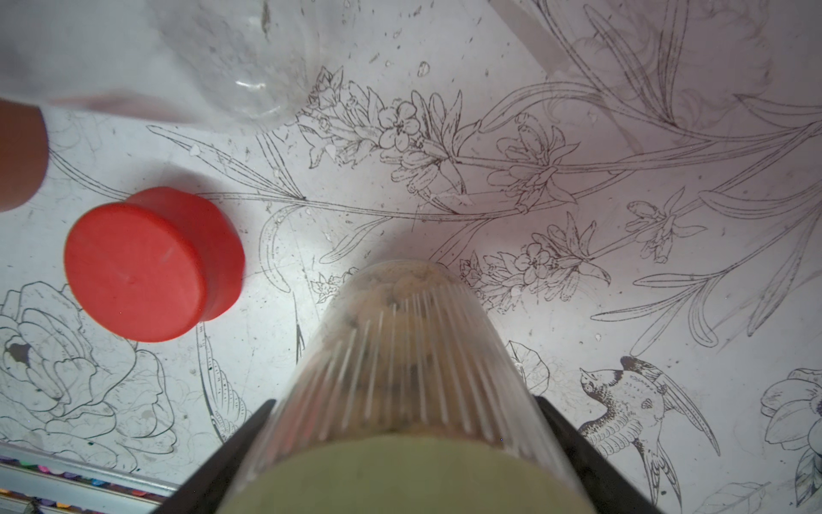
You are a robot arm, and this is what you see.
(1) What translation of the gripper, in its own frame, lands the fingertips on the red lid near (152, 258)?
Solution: 11.5 cm left, 2.7 cm up and 5.3 cm forward
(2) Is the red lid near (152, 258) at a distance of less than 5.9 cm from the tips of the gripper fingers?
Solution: Nope
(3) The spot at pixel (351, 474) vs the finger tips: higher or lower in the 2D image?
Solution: Lower
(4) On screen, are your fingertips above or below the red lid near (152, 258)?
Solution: Below
